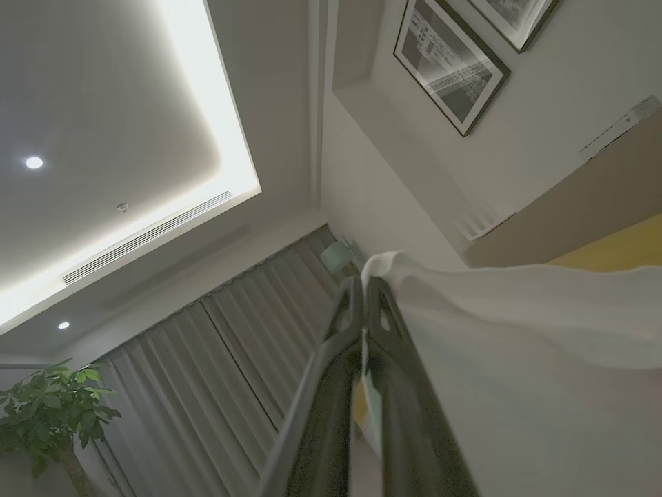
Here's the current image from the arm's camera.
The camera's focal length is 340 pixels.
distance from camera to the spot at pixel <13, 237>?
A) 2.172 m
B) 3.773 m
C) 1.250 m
A
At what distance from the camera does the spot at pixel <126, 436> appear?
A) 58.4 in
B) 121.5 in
B
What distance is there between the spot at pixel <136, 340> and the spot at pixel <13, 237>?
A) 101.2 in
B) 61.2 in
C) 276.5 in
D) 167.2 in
B
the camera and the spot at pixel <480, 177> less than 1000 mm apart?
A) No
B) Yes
A
